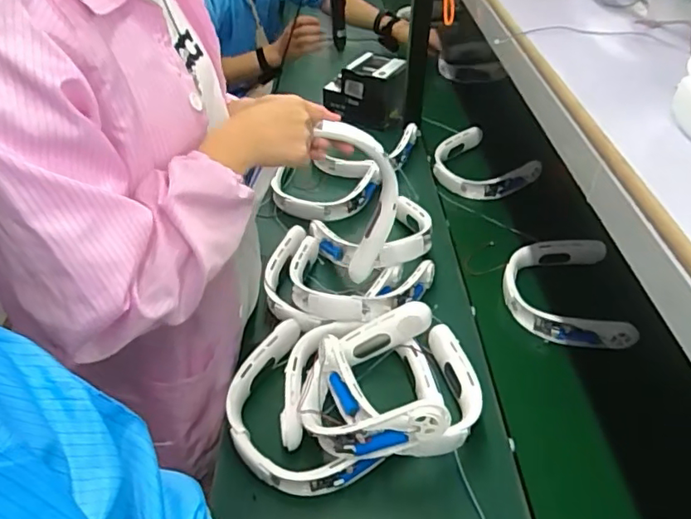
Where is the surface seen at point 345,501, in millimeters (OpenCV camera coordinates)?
(1, 317, 743)

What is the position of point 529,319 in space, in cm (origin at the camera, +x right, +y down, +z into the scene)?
(31.0, 10.0, 92.5)

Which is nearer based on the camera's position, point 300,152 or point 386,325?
point 300,152

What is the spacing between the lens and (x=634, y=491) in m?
0.858

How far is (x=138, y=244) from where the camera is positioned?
491 mm

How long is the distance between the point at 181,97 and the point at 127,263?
17.6 cm

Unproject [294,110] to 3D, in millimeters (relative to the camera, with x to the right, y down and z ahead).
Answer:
(-55, -160, 594)

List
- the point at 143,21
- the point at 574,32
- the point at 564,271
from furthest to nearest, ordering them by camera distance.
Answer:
the point at 564,271
the point at 574,32
the point at 143,21

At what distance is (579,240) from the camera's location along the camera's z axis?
39.92 inches

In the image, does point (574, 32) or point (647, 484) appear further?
point (647, 484)

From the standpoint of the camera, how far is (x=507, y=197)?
1.190 metres

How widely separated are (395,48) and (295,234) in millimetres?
899

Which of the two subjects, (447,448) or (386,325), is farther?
(386,325)

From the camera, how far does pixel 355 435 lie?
679 millimetres

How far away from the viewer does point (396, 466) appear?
0.765m

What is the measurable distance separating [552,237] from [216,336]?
0.669 metres

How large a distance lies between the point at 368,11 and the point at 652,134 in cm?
113.8

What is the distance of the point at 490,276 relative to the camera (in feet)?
3.317

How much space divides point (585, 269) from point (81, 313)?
0.856m

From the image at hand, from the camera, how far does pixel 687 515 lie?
80.5cm

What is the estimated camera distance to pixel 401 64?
1.320 metres

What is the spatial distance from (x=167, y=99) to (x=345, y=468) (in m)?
0.482

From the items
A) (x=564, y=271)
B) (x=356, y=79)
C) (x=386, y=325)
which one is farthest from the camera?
(x=356, y=79)
